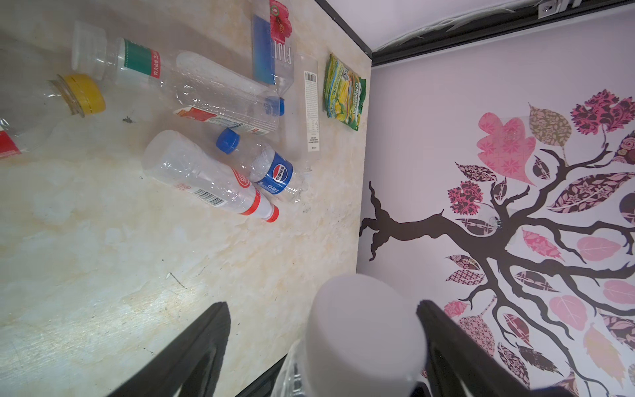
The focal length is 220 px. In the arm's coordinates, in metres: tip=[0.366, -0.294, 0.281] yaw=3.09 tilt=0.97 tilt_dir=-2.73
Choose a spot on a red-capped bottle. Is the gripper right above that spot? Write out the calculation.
Red-capped bottle: pixel (205, 182)
Going straight down, the gripper lands at: (132, 224)
Error right in the image ≈ 0.056 m
Error up in the image ≈ 0.043 m
Image right, in the arm's axes = (cos(yaw), sin(yaw)) = (cos(3.09), sin(3.09)) = (-0.999, 0.052)
Image up, in the arm's axes = (-sin(yaw), cos(yaw)) = (-0.052, -0.999)
Move = error right × image right + error up × image up = 0.056 × (-0.999, 0.052) + 0.043 × (-0.052, -0.999) = (-0.058, -0.040) m
Target = tip + move = (0.366, -0.294) + (-0.058, -0.040) = (0.308, -0.334) m
Length of the move = √((-0.058)² + (-0.040)²) = 0.070 m
Lined up (within 0.02 m)? 0.070 ≥ 0.02, so no
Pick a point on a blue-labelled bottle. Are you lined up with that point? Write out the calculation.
Blue-labelled bottle: pixel (272, 167)
Going straight down, the gripper lands at: (132, 224)
Error right in the image ≈ 0.156 m
Error up in the image ≈ 0.060 m
Image right, in the arm's axes = (cos(yaw), sin(yaw)) = (cos(3.09), sin(3.09)) = (-0.999, 0.052)
Image up, in the arm's axes = (-sin(yaw), cos(yaw)) = (-0.052, -0.999)
Move = error right × image right + error up × image up = 0.156 × (-0.999, 0.052) + 0.060 × (-0.052, -0.999) = (-0.159, -0.052) m
Target = tip + move = (0.366, -0.294) + (-0.159, -0.052) = (0.207, -0.346) m
Length of the move = √((-0.159)² + (-0.052)²) = 0.167 m
Lined up (within 0.02 m)? 0.167 ≥ 0.02, so no
